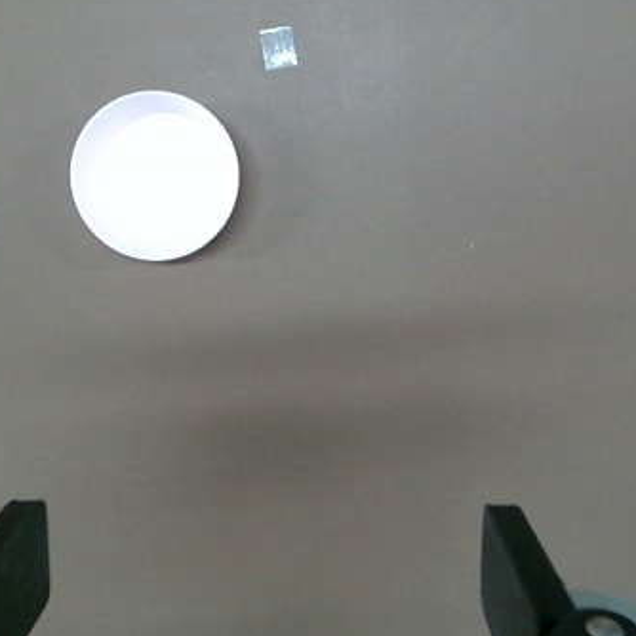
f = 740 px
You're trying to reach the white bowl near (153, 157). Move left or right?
Left for the white bowl near (153, 157).
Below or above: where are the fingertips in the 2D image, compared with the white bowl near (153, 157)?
The fingertips appear below the white bowl near (153, 157) in the 2D image.
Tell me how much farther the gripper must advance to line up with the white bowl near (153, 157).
It's 402 millimeters.
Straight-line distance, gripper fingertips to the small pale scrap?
Distance is 442 millimeters.
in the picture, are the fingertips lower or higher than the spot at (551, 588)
In the picture, the fingertips appear higher than the spot at (551, 588).
